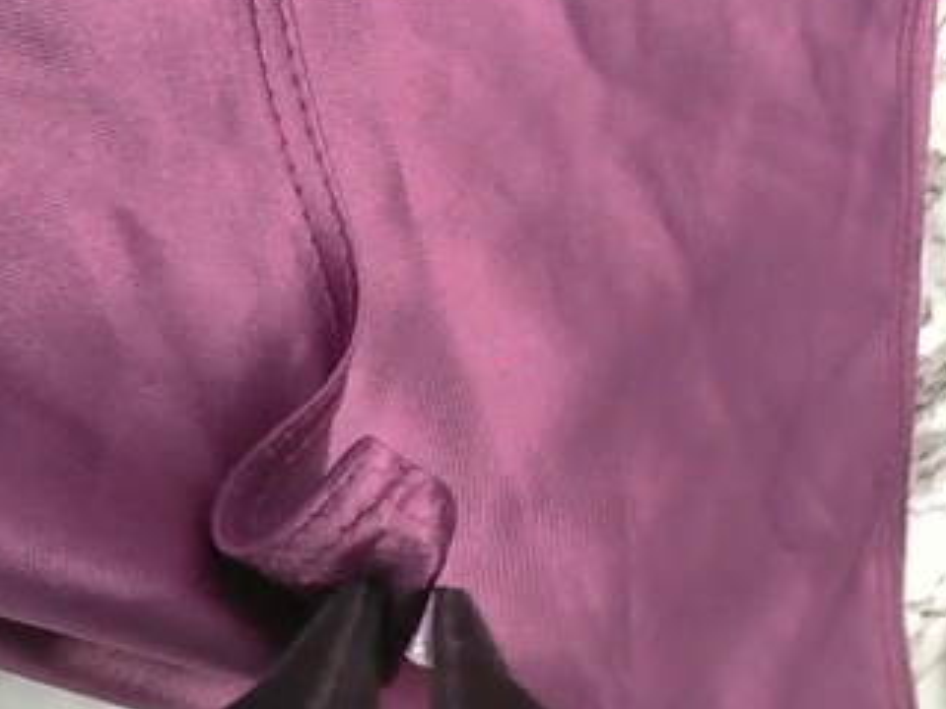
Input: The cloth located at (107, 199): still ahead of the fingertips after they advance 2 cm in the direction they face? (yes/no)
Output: Yes.
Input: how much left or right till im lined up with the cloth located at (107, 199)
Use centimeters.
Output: 3.7 left
